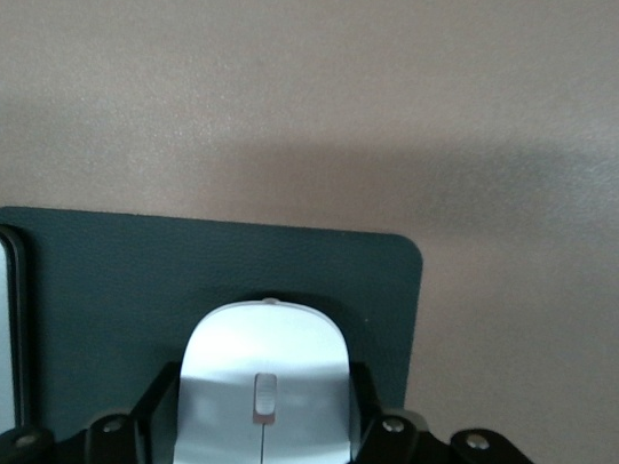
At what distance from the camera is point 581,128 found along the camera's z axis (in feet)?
0.508

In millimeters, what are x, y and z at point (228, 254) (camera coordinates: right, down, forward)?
(-30, 8, 161)

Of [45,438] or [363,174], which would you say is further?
[363,174]

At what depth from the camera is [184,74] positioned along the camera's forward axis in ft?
0.495

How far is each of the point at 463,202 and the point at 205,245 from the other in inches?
3.69

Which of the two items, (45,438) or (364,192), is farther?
(364,192)

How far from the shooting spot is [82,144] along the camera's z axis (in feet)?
0.507

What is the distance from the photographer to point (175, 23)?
148 mm

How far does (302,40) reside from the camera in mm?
149

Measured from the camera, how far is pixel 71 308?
16.4cm

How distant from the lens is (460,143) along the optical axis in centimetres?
15.5

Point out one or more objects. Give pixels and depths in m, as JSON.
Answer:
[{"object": "black mat", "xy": [106, 296], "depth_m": 0.163}, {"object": "white mouse", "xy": [263, 353], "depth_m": 0.147}]

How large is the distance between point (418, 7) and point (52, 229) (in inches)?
5.93

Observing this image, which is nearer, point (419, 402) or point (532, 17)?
point (532, 17)

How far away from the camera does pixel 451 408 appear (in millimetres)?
172

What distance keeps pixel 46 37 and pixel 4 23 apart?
0.050 ft

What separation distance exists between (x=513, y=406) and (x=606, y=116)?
0.111 m

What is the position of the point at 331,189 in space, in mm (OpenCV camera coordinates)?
(8, -15, 158)
